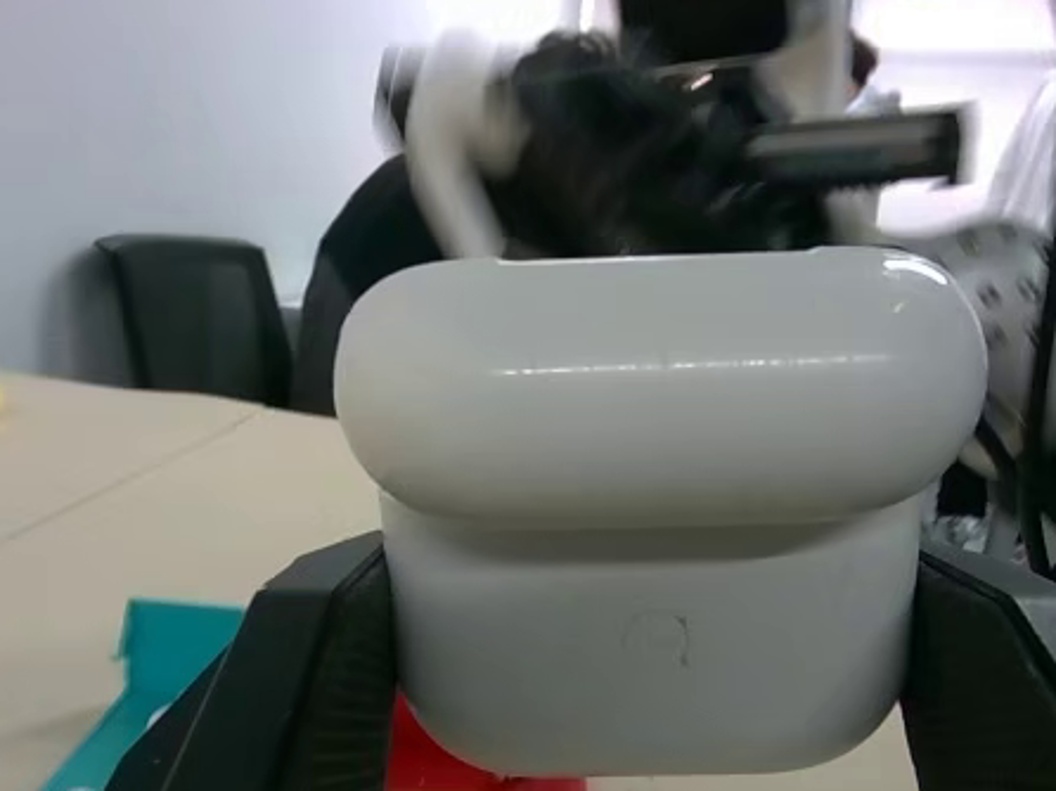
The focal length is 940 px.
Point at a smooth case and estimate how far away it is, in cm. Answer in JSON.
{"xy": [652, 538], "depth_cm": 8.3}
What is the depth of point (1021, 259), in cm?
26.7
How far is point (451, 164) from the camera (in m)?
0.19
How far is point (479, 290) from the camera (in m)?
0.08
